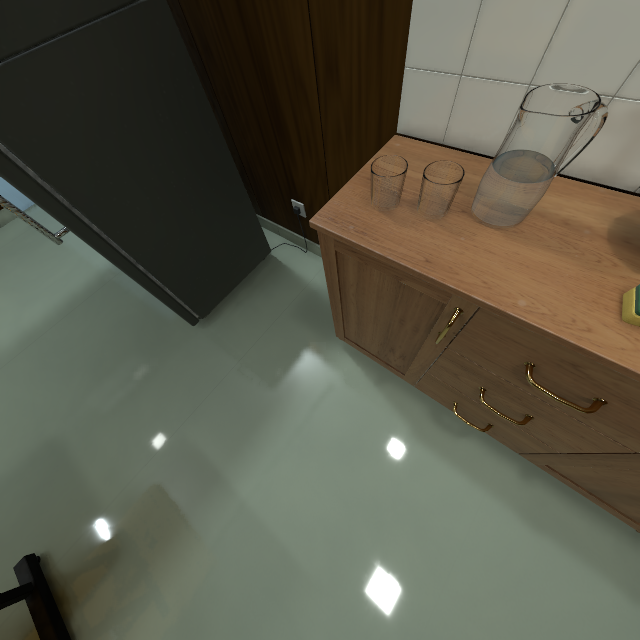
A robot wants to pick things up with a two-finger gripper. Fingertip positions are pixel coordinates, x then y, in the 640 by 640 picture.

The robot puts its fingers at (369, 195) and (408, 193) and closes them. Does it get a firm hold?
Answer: No

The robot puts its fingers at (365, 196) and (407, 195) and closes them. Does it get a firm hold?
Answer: No

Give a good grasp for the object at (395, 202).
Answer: [[368, 188], [407, 185]]

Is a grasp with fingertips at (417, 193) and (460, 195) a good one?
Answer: Yes

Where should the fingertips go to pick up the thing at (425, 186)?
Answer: [[416, 191], [458, 197]]

